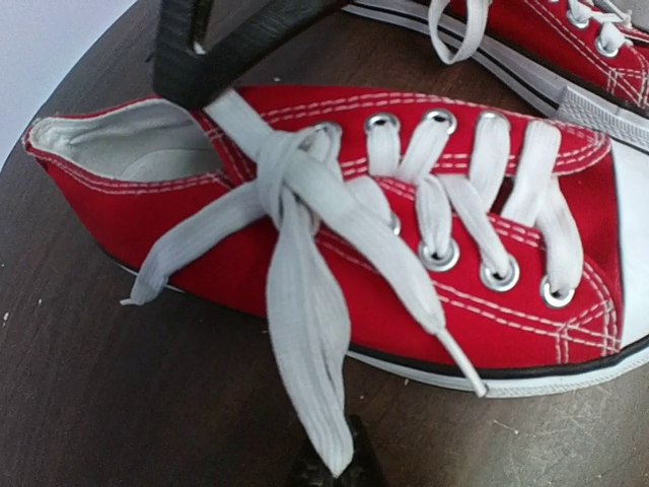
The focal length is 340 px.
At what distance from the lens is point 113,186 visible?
0.09m

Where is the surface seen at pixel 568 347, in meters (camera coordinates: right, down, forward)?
(0.060, 0.024, 0.071)

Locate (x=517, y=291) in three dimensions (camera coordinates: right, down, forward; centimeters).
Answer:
(4.4, 0.9, 7.3)

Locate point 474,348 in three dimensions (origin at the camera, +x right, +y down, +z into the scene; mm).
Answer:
(35, 23, 77)

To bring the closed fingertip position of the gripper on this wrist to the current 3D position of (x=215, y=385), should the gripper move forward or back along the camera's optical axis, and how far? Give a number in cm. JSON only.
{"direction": "forward", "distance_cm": 3.1}

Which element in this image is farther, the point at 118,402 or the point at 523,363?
the point at 118,402

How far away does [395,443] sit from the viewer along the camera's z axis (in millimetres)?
105

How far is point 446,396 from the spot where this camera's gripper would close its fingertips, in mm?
41

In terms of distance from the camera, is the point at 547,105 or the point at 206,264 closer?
the point at 206,264

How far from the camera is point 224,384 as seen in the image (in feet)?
0.41

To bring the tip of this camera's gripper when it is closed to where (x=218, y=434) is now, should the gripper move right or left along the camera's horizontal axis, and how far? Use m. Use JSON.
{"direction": "left", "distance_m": 0.047}

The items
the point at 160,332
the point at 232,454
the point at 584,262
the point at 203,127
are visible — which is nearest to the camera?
the point at 584,262

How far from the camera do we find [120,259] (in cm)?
11.1

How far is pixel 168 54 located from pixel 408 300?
8.6 centimetres

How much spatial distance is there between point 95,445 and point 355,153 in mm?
181

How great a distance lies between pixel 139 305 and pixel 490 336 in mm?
147

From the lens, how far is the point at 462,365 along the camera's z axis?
0.259 ft

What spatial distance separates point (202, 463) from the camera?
0.376 feet

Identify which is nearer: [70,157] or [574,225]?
[574,225]

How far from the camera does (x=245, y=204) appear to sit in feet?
0.27

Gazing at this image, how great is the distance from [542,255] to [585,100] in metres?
0.08

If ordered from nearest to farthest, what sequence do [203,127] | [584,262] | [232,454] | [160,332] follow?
[584,262] → [203,127] → [232,454] → [160,332]

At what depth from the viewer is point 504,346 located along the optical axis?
75mm

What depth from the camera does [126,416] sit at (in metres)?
0.13

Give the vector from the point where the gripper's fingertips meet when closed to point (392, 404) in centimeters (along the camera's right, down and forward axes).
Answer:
(2.0, -0.1, 1.6)

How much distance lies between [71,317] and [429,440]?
0.621 feet

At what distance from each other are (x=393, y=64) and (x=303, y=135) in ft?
0.37
